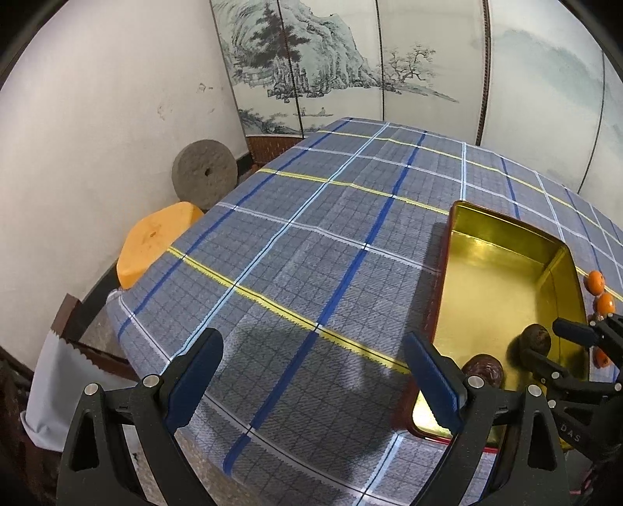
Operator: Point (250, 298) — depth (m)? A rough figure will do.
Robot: 0.24
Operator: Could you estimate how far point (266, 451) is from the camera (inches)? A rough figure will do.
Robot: 6
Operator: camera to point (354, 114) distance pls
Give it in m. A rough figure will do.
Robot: 1.04
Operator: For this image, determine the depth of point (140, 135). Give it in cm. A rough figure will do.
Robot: 95
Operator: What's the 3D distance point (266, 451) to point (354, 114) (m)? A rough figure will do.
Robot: 1.30
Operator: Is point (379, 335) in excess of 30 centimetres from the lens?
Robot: No
